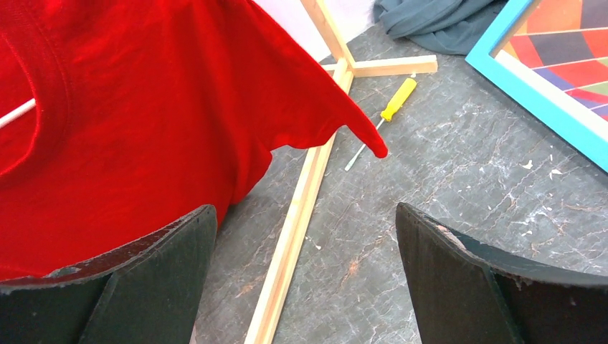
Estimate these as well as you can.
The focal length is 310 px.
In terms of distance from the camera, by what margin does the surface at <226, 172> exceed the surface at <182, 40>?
6.0in
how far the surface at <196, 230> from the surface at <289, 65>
6.9in
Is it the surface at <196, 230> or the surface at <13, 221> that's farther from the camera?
the surface at <13, 221>
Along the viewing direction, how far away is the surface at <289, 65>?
10.0in
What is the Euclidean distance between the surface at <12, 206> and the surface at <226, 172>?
7.2in
